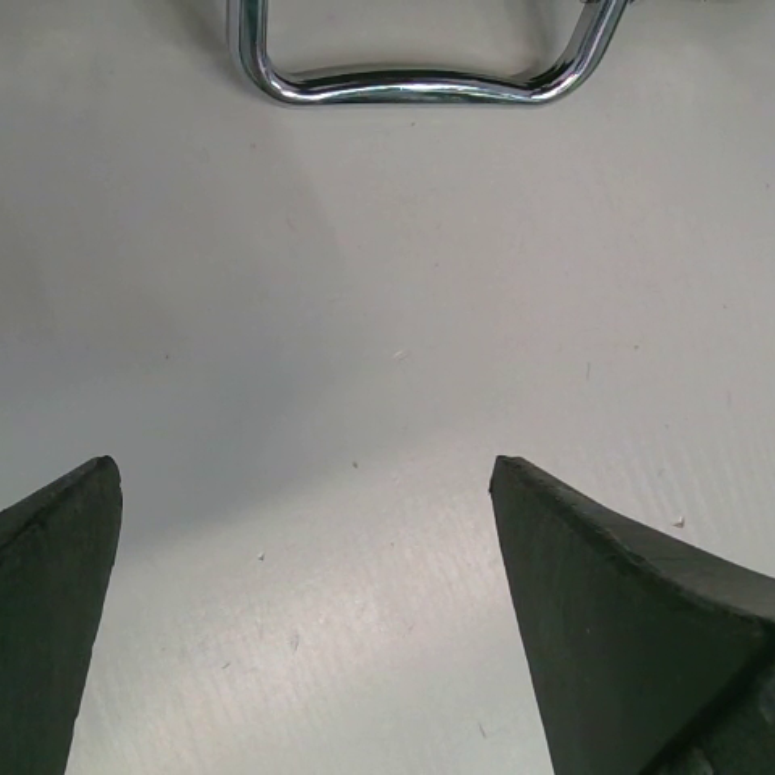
Input: What's the forward offset of the chrome handle from the fingertips along the tool axis? Reply in plain English.
Output: The forward offset of the chrome handle from the gripper's fingertips along the approach axis is 0.113 metres.
Input: I need to line up with the chrome handle. How far sideways? Reply in plain English.
Output: The lateral shift required before the jaws line up with the chrome handle is 0.006 metres right.
